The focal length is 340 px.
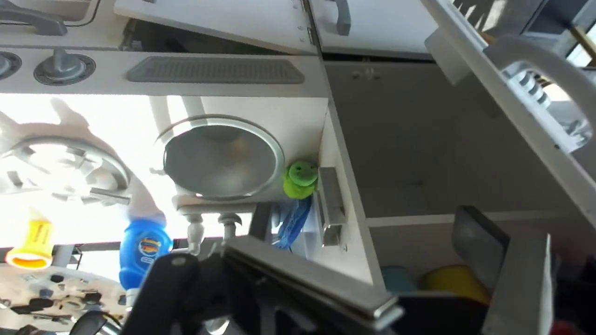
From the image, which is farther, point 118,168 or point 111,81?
point 118,168

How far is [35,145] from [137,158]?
102mm

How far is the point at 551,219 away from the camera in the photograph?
349 millimetres

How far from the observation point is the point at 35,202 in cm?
45.1

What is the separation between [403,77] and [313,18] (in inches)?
6.02

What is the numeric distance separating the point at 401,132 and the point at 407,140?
0.083 feet

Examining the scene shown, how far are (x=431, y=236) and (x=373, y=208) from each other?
35.1 cm

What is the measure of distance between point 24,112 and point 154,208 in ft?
0.661

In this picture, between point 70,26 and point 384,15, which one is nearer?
point 70,26

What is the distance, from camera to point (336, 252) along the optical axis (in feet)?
1.218

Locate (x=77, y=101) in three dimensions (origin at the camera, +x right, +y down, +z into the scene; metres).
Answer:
(-0.227, -0.069, 0.350)

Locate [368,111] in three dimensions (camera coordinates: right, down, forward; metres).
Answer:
(0.105, -0.088, 0.522)

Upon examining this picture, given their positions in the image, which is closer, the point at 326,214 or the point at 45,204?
the point at 326,214

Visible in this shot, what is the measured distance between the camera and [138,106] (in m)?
0.362

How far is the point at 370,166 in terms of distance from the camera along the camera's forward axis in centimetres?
63.6

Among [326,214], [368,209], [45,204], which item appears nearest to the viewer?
[326,214]

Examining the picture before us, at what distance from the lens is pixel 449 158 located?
60.9 centimetres

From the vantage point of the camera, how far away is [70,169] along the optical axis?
408mm

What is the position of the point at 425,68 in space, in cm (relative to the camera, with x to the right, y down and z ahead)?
(17.4, -13.9, 47.1)

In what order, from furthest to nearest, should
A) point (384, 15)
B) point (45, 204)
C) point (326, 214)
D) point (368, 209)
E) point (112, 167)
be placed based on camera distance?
point (368, 209)
point (384, 15)
point (45, 204)
point (112, 167)
point (326, 214)

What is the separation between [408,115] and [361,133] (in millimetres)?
77

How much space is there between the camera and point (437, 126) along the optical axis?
56.6 cm

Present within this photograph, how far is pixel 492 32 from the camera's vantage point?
1562 mm
